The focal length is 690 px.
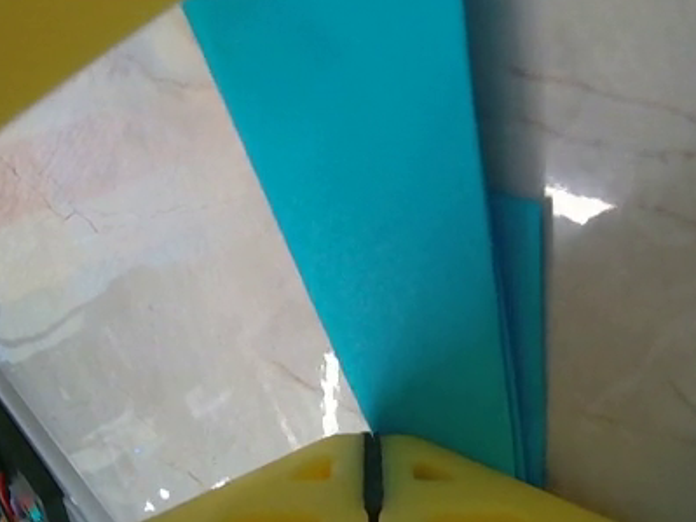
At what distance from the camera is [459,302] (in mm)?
73

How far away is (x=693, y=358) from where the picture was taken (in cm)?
5.8

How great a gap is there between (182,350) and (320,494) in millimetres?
80

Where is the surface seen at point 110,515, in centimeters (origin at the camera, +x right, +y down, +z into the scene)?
(-9.3, 10.0, 27.9)

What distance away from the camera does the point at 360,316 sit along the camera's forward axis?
0.284 ft

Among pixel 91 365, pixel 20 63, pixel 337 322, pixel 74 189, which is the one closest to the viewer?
pixel 20 63

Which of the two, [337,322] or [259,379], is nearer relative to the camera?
[337,322]

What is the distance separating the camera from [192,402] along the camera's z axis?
0.156 metres

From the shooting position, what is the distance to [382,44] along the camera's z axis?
66 mm

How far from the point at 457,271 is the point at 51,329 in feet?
0.641

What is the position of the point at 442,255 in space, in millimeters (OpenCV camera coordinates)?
(10, -1, 73)

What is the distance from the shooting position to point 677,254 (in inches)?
2.18

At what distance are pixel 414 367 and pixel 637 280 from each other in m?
0.031

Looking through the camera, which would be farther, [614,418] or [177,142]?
[177,142]

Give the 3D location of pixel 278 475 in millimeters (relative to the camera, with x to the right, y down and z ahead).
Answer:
(-8, 24, 79)

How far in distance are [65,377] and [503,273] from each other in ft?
0.695

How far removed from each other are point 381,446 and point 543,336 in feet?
0.092

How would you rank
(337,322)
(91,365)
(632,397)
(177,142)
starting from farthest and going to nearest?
(91,365), (177,142), (337,322), (632,397)

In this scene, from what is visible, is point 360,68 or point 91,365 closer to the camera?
point 360,68

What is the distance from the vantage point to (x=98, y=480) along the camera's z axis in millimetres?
269

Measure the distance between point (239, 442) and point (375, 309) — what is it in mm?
73

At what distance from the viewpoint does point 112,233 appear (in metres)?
0.153

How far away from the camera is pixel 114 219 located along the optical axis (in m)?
0.149
